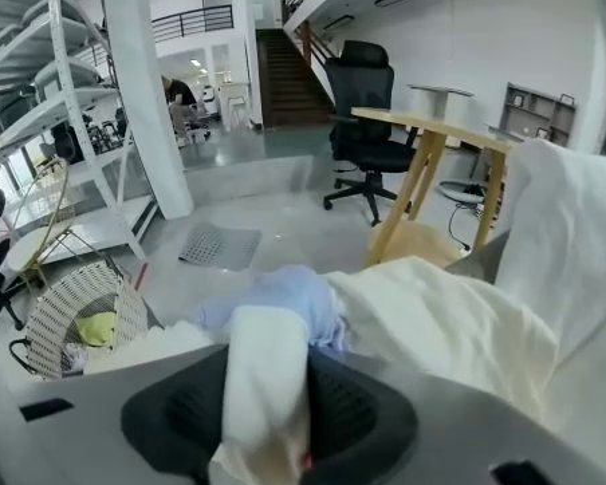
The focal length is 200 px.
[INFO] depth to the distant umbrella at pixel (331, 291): can't see any distant umbrella
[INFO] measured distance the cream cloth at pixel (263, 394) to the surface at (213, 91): 667 cm
